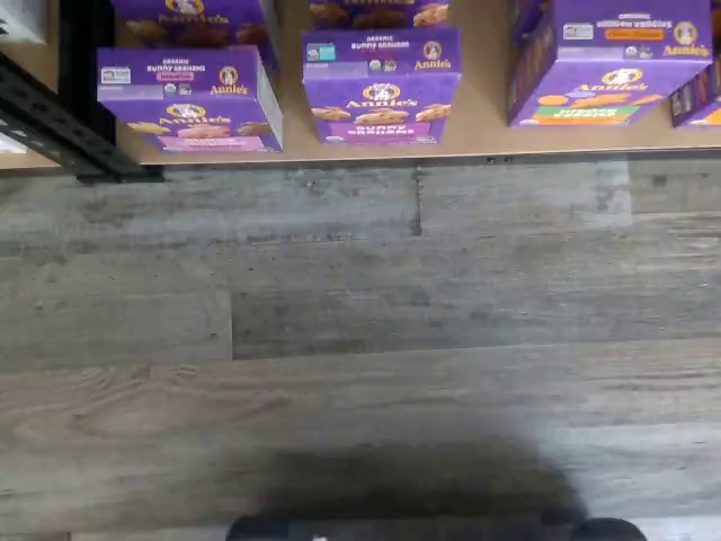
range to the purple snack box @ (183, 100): 0.595 metres
